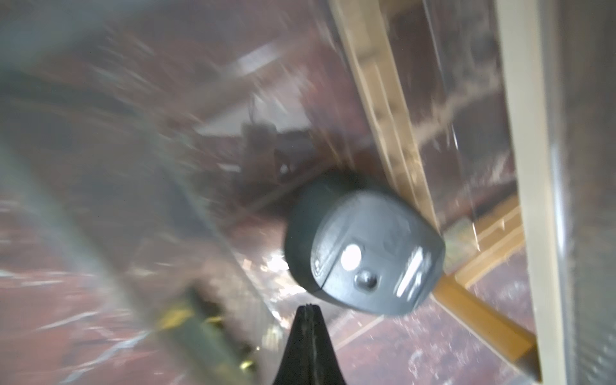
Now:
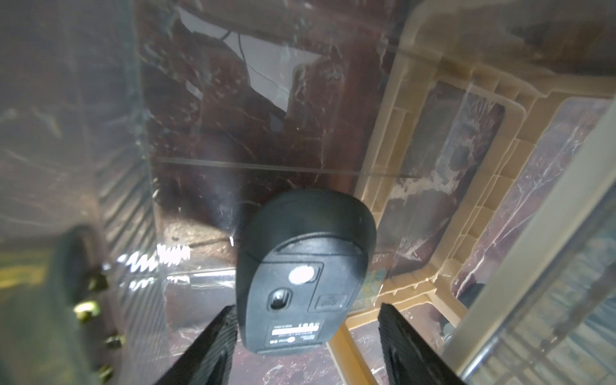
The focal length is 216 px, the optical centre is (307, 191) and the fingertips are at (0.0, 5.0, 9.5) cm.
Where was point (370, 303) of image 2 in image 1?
[472, 248]
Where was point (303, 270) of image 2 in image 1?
[347, 254]
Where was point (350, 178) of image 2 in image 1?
[369, 149]
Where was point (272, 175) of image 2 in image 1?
[303, 188]
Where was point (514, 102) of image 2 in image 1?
out of view
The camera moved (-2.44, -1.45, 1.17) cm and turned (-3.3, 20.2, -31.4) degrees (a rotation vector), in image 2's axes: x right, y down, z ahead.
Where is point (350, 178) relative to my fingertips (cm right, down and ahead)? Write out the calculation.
Same point in image 1: (369, 149)
Lens distortion: small
Corrected for the turn = (369, 149) rotated by (3.3, -20.2, 31.4) degrees = (310, 156)
Disparity in x = 310 − 350 = -40 px
Pixels from centre = 310 − 307 = 3 px
Depth = (focal length × move right − pixels from centre × move ahead) / disparity = (216 × (-2.44) − 3 × 1.17) / (-40) = (-527.04 − 3.51) / (-40) = -530.55 / (-40) = 13.3 cm
Right of the camera = (x − centre x) × depth / focal length = (350 − 307) × 13.3 / 216 = 2.6 cm
Down from the camera = (y − centre y) × depth / focal length = (178 − 191) × 13.3 / 216 = -0.8 cm
Offset = (right, down, depth) − fingertips = (2.6, -0.8, 13.3) − (0.0, 5.0, 9.5) = (2.6, -5.8, 3.8) cm
Would the fingertips close on that exact spot? no
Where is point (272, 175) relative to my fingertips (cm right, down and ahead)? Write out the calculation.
Same point in image 1: (303, 188)
Lens distortion: small
Corrected for the turn = (303, 188) rotated by (3.3, -20.2, 31.4) degrees = (233, 152)
Disparity in x = 233 − 272 = -39 px
Pixels from centre = 233 − 307 = -74 px
Depth = (focal length × move right − pixels from centre × move ahead) / disparity = (216 × (-2.44) − (-74) × 1.17) / (-39) = (-527.04 − (-86.58)) / (-39) = -440.46 / (-39) = 11.3 cm
Right of the camera = (x − centre x) × depth / focal length = (272 − 307) × 11.3 / 216 = -1.8 cm
Down from the camera = (y − centre y) × depth / focal length = (175 − 191) × 11.3 / 216 = -0.8 cm
Offset = (right, down, depth) − fingertips = (-1.8, -0.8, 11.3) − (0.0, 5.0, 9.5) = (-1.8, -5.8, 1.8) cm
Would the fingertips close on that exact spot? no
